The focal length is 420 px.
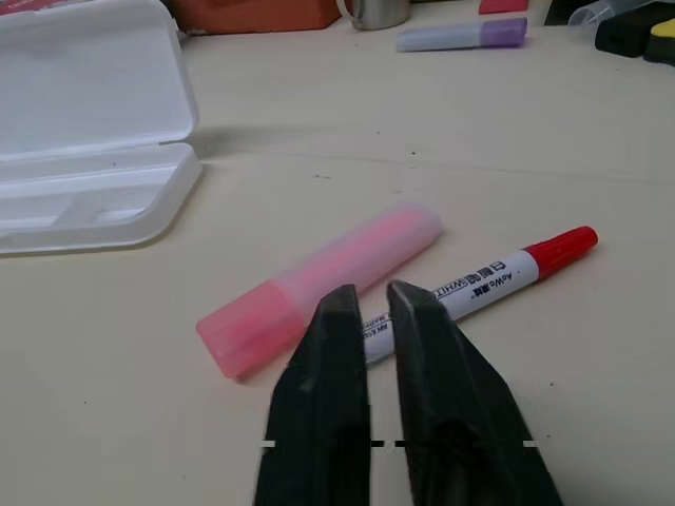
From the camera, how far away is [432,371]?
0.068 metres

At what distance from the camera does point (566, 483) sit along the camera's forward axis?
0.373ft

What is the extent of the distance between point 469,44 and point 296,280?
1.051 feet

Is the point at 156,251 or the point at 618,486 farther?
the point at 156,251

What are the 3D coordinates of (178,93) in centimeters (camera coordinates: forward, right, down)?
(27.6, -10.2, -10.7)

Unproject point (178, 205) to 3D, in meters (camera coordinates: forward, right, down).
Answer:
(0.253, -0.094, -0.029)

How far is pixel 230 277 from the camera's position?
0.658 ft

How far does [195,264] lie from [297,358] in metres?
0.153

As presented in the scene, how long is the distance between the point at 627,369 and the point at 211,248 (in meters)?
0.187

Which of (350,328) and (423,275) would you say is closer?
(350,328)

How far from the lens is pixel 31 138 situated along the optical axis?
301 millimetres

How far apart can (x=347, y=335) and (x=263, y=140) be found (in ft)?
0.854

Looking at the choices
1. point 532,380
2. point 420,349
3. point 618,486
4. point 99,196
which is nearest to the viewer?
point 420,349

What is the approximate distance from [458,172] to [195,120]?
0.592ft

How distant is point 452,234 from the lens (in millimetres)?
197

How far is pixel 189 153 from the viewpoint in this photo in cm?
27.7

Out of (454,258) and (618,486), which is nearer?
(618,486)

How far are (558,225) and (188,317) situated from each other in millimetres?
174

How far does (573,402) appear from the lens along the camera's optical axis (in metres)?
0.130

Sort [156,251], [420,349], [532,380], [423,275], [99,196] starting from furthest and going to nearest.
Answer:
[99,196]
[156,251]
[423,275]
[532,380]
[420,349]

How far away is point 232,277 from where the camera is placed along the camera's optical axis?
200 millimetres

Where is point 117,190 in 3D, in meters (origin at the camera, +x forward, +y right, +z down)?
(0.284, -0.148, -0.043)

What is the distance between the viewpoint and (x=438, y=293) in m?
0.155
